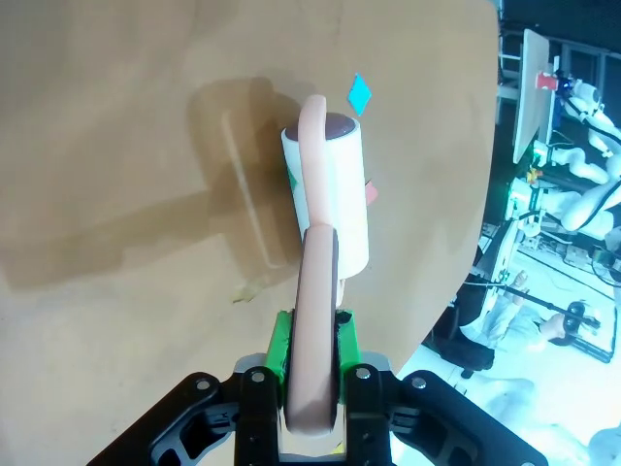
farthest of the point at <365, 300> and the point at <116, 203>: the point at <365, 300>
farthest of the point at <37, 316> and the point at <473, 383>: the point at <473, 383>
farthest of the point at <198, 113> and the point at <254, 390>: the point at <198, 113>
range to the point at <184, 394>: 9.6 centimetres
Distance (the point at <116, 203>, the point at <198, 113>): 5.9 centimetres
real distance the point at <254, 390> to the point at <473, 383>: 78.1 centimetres
